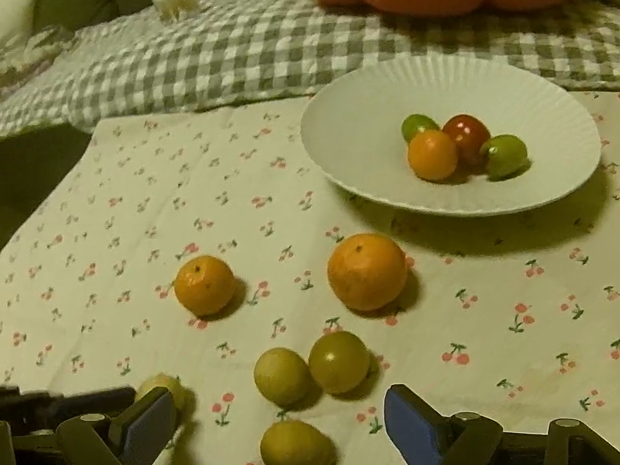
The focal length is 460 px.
If objects were handed over in order from the top of the image to the bottom, which of the orange at 367,265 or the yellow fruit at 296,449 would be handed over last? the yellow fruit
If paint floods the photo upward from the bottom, does the orange at 367,265 stay clear of it longer than the yellow fruit at 296,449? yes
